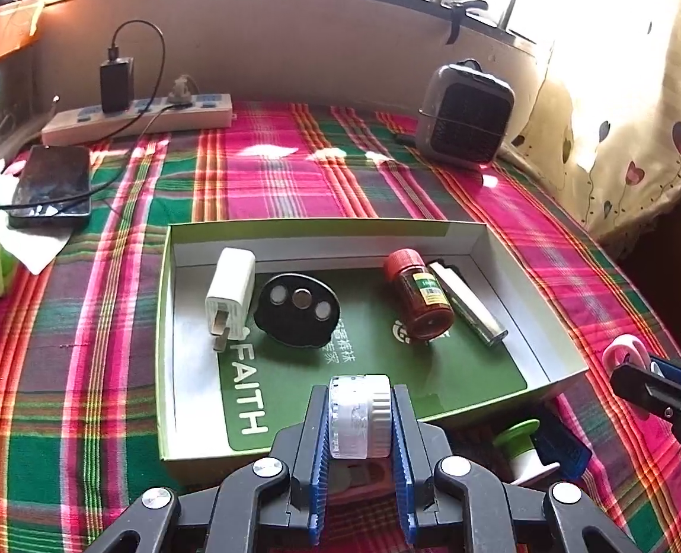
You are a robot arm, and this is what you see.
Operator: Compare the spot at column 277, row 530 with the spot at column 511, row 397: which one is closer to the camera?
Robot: The spot at column 277, row 530
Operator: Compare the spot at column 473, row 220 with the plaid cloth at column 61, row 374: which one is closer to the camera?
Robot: The plaid cloth at column 61, row 374
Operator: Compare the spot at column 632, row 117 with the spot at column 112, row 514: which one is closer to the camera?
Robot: The spot at column 112, row 514
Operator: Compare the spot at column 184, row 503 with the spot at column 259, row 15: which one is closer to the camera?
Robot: The spot at column 184, row 503
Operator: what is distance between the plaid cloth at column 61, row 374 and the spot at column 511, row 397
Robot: ~245mm
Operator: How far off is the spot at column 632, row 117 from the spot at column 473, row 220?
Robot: ~508mm
